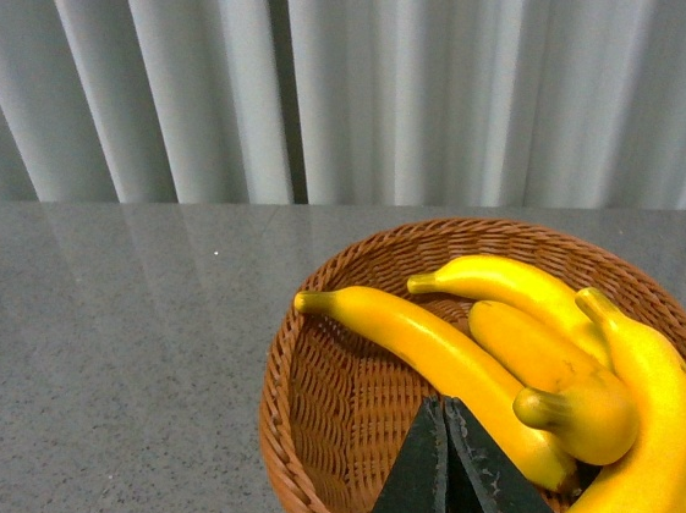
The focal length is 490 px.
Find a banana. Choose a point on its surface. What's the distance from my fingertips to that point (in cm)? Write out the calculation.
Where the fingertips would meet: at (423, 408), depth ~ 10.0 cm
Banana: at (453, 363), depth ~ 30.0 cm
Forward = object depth - fingertip depth = 30.0 - 10.0 = 20.0 cm
Right of the fingertips ~ 3.4 cm
Down from the fingertips ~ 1.7 cm
Total distance = sqrt(forward**2 + right**2 + down**2) = sqrt(20.0**2 + 3.4**2 + 1.7**2) = 20.4 cm
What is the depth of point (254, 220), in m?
0.595
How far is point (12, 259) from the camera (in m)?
0.517
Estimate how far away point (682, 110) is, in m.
0.570
